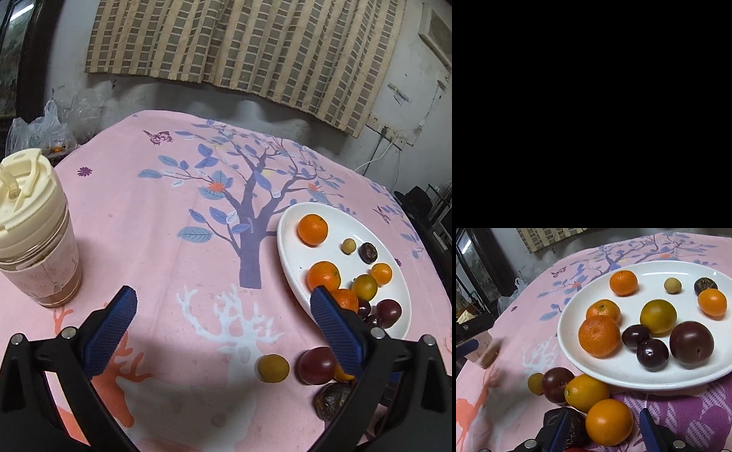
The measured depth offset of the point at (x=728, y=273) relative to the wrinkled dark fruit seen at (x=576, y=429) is 4 in.
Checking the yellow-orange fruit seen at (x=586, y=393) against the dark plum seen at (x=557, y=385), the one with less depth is the yellow-orange fruit.
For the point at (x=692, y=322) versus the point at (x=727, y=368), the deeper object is the point at (x=692, y=322).
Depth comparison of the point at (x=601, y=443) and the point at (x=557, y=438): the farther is the point at (x=601, y=443).
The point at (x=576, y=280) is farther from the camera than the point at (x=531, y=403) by 9 in.
